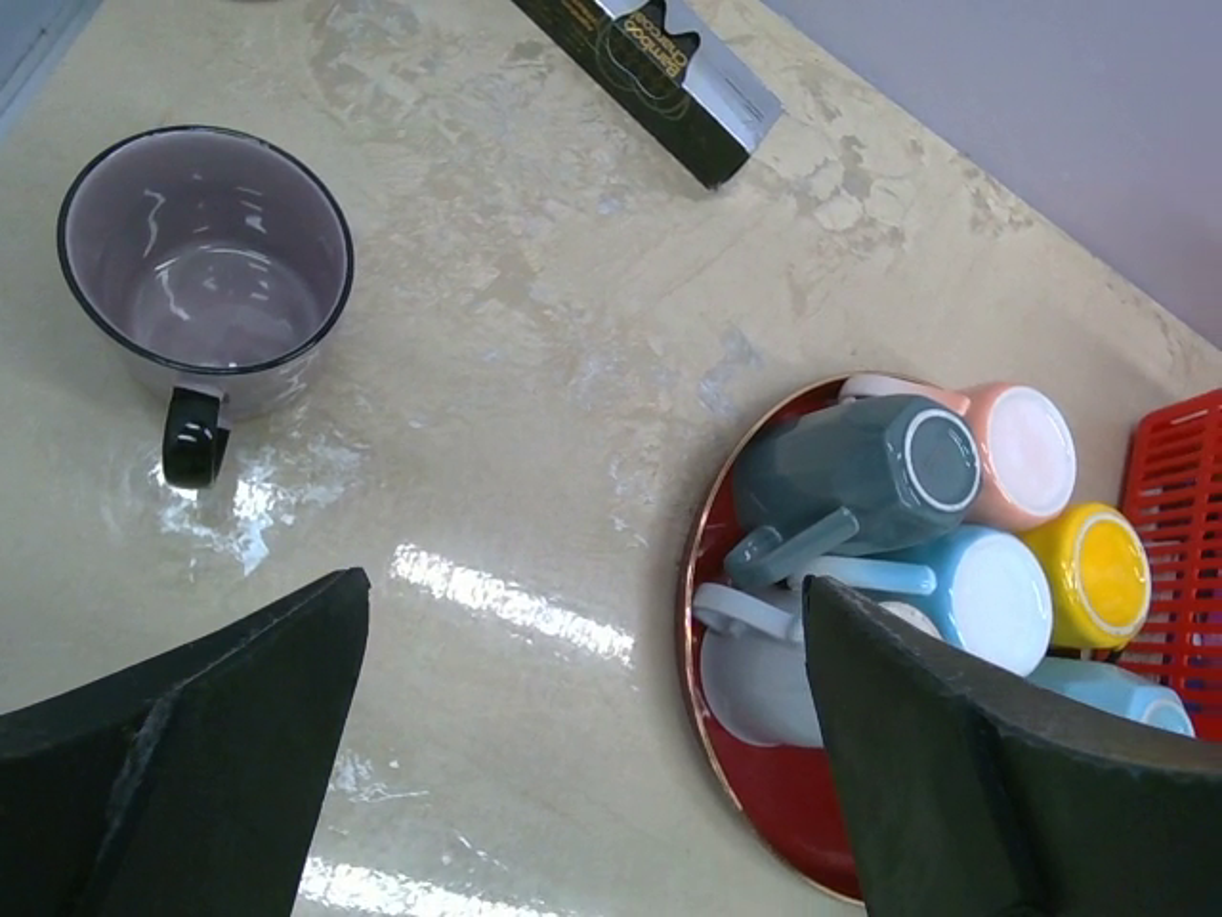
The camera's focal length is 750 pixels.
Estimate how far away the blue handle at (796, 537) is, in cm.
37.5
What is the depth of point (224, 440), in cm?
30.5
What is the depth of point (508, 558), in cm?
36.4
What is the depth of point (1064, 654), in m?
0.46
